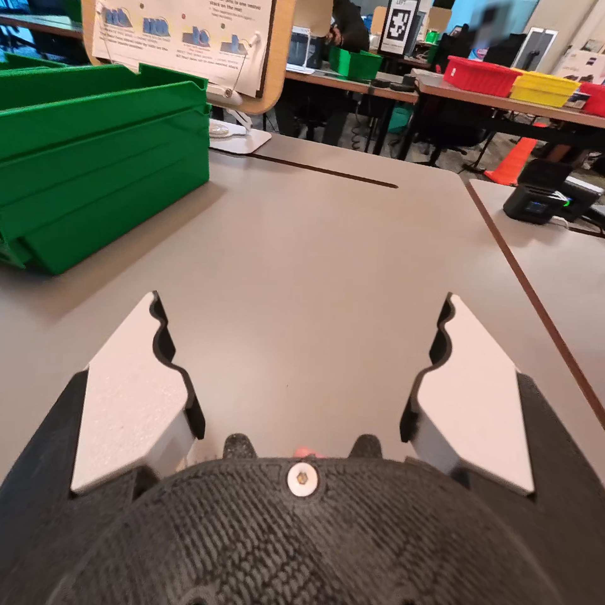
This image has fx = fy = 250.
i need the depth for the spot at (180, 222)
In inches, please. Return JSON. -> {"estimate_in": 13}
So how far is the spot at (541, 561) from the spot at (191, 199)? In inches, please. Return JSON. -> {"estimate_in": 17}
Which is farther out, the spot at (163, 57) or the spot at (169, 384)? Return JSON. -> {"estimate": "spot at (163, 57)"}
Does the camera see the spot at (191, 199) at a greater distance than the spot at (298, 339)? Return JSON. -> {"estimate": true}
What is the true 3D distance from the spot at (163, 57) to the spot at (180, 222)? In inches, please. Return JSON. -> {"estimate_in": 12}
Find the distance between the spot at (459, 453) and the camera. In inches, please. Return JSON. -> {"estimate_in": 2}
